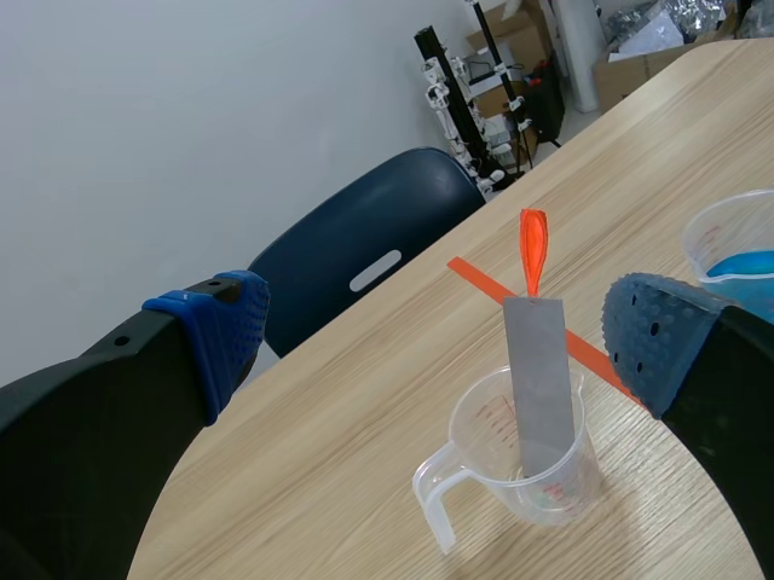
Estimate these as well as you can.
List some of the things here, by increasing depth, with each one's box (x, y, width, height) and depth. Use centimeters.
1. clear plastic measuring cup: [414, 367, 187, 186], 35.9 cm
2. clear plastic measuring cup: [683, 190, 91, 133], 37.7 cm
3. orange tape strip: [447, 257, 195, 149], 42.9 cm
4. dark blue chair: [249, 149, 236, 209], 79.0 cm
5. black tripod: [466, 0, 95, 178], 175.2 cm
6. cardboard box: [593, 8, 145, 106], 194.4 cm
7. cardboard box: [476, 81, 49, 37], 206.7 cm
8. cardboard box: [467, 0, 84, 72], 211.1 cm

